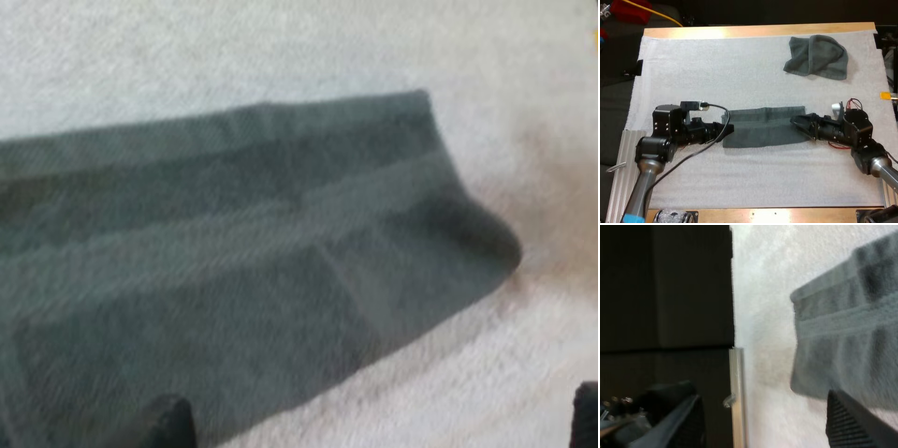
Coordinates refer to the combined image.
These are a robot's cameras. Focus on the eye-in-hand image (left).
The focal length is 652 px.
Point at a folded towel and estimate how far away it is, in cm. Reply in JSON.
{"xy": [247, 246], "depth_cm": 29.9}
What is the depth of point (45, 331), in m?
0.237
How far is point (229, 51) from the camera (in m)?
0.319
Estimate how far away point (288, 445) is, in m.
0.288
